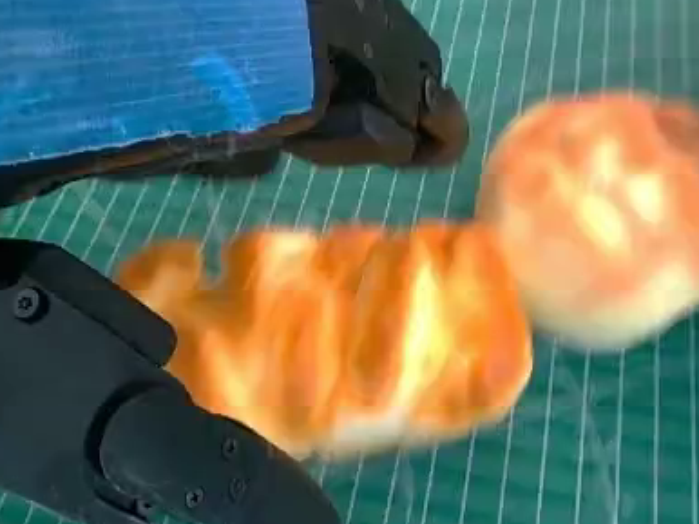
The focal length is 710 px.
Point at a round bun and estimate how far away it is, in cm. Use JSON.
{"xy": [614, 194], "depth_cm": 18.3}
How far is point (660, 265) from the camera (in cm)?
18.3
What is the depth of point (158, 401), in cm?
8.8
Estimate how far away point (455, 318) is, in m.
0.169
